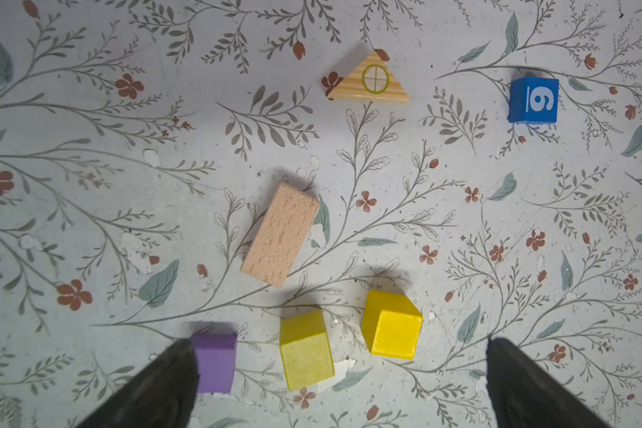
**Question:** Is this statement true or false: the wooden triangle located at (372, 84) is not to the right of the purple cube located at (214, 346)?
**Answer:** False

**Question:** If a finger tracing straight across the picture must touch the purple cube located at (214, 346) before the wooden triangle located at (372, 84), does it start from the left or right?
**Answer:** Left

